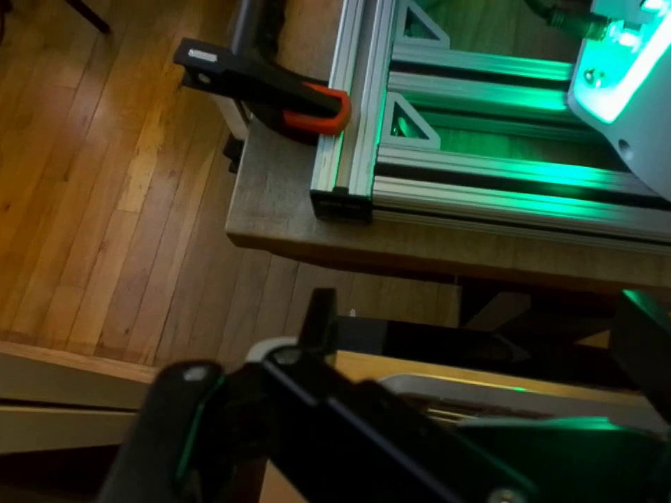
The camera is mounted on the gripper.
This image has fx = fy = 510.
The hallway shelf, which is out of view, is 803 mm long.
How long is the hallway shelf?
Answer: The hallway shelf is 803 mm long.
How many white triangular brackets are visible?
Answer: There are two white triangular brackets.
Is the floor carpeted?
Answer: No, it's wooden.
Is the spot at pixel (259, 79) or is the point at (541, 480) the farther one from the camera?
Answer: The spot at pixel (259, 79).
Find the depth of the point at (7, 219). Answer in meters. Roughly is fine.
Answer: 1.25 m.
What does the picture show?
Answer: A black gripper is in front of a wooden table corner where a black and orange clamp holds down a metal frame lit by green light, with a wooden floor below.
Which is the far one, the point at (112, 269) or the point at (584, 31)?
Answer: The point at (112, 269).
